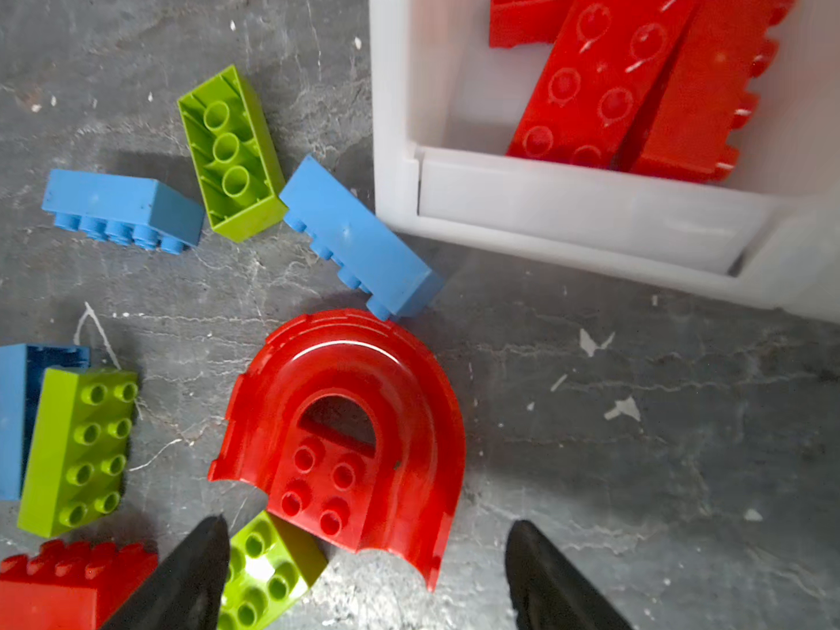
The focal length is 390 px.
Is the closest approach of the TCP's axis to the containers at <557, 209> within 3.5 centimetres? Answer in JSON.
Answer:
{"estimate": false}
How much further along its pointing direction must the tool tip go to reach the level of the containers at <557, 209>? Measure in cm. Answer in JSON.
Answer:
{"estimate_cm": 5.1}
